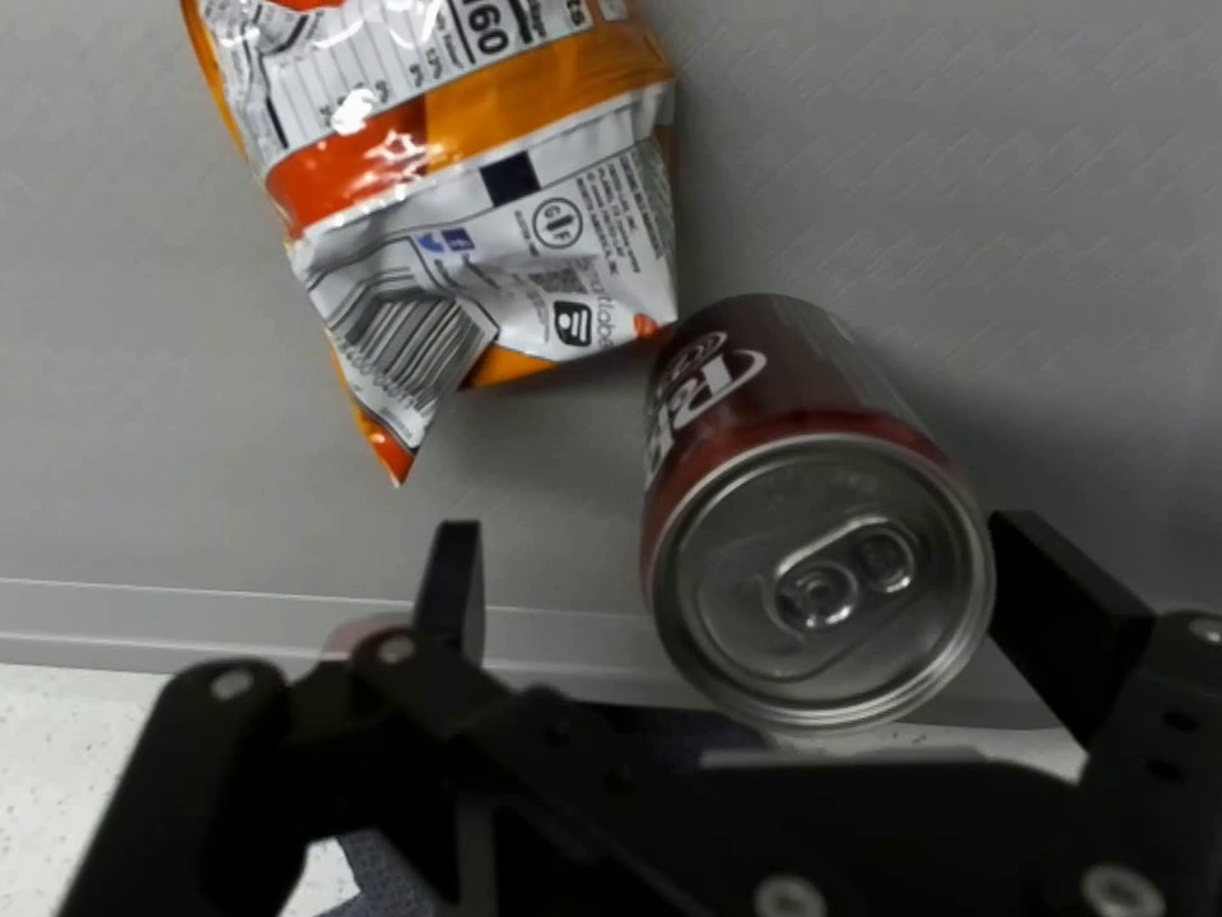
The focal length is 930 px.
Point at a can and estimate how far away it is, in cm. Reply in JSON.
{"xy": [819, 568], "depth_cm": 14.7}
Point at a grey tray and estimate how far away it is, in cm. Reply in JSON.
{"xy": [1039, 176], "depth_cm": 22.0}
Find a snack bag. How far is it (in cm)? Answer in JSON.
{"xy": [451, 122], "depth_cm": 16.9}
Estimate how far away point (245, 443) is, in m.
0.266
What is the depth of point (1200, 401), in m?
0.236
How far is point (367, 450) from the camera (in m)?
0.263
